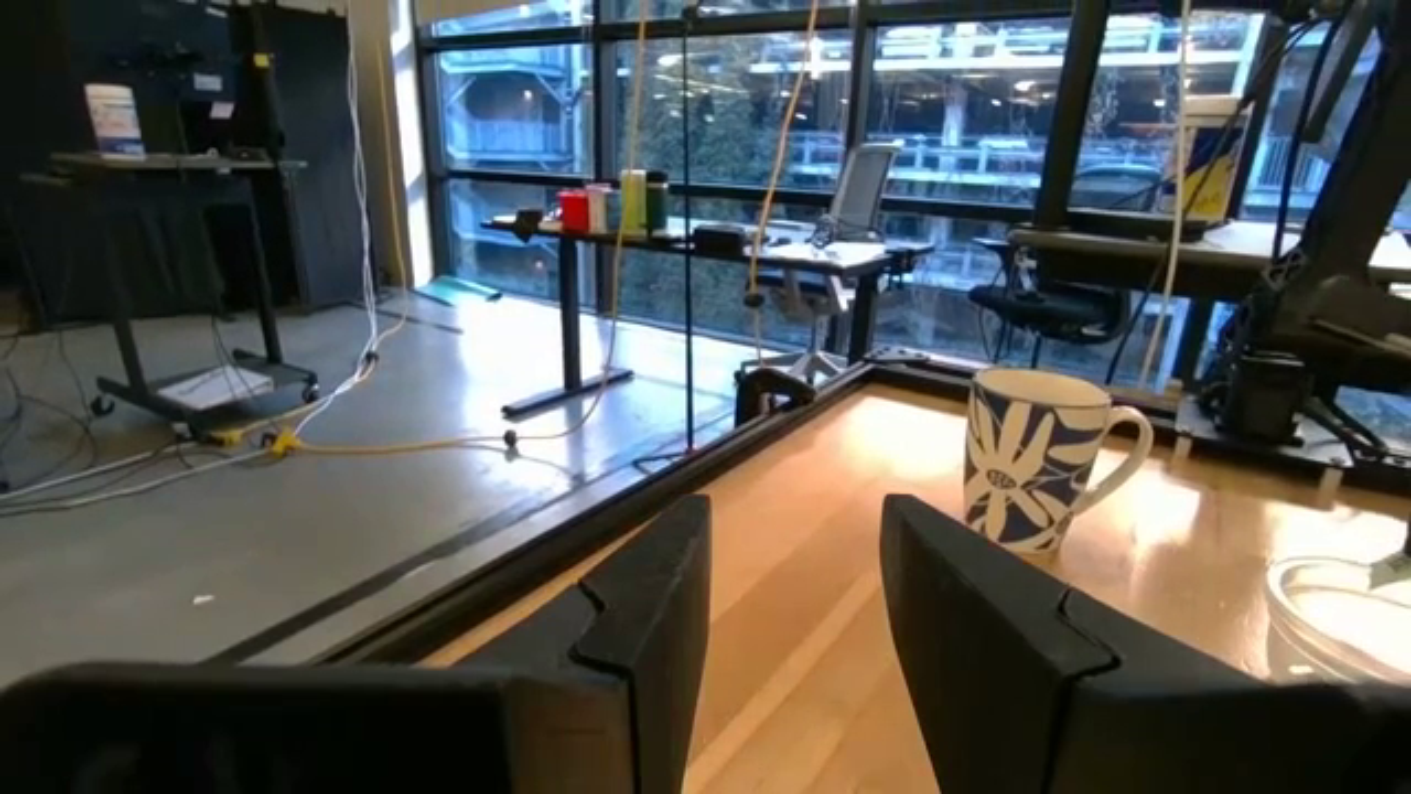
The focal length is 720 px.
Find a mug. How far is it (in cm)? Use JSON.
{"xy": [1046, 415], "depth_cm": 43.7}
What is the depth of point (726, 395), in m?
3.102
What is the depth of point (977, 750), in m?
0.074
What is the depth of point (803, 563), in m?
0.463
